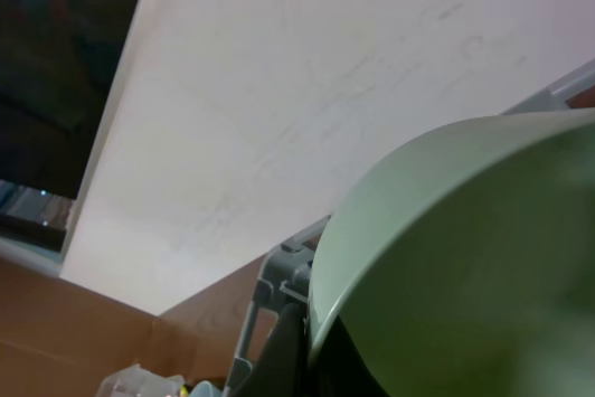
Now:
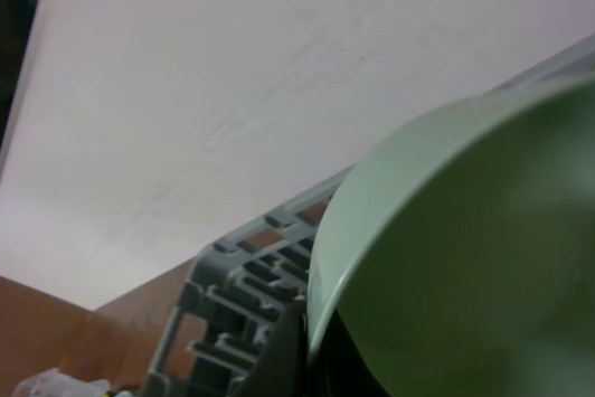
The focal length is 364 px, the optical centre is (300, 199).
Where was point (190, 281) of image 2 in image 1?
[262, 278]
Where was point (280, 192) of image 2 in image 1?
[334, 196]
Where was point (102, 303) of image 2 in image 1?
[168, 308]
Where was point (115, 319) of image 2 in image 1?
[180, 322]
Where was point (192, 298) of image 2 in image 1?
[265, 293]
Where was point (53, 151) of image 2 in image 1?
[131, 171]
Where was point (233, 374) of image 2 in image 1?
hidden
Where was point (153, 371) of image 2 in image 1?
[238, 357]
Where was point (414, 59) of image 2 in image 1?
[457, 69]
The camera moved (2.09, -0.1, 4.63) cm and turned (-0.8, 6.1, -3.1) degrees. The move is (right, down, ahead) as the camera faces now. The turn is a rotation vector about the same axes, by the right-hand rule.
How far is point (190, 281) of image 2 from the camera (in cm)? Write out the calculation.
Same point in image 1: (262, 278)
Lens distortion: small
With the camera's turn undone = (262, 278) rotated by (0.8, -6.1, 3.1) degrees = (218, 271)
Disparity in x = 218 − 190 = 28 px
Pixels from centre = 218 − 300 = -82 px
Depth = (focal length × move right − pixels from centre × move ahead) / disparity = (364 × 2.09 − (-82) × 4.63) / 28 = (760.76 − (-379.66)) / 28 = 1140.42 / 28 = 40.7 cm
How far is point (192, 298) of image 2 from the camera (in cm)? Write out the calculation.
Same point in image 1: (265, 293)
Lens distortion: small
With the camera's turn undone = (265, 293) rotated by (0.8, -6.1, 3.1) degrees = (221, 286)
Disparity in x = 221 − 192 = 29 px
Pixels from centre = 221 − 300 = -79 px
Depth = (focal length × move right − pixels from centre × move ahead) / disparity = (364 × 2.09 − (-79) × 4.63) / 29 = (760.76 − (-365.77)) / 29 = 1126.53 / 29 = 38.8 cm
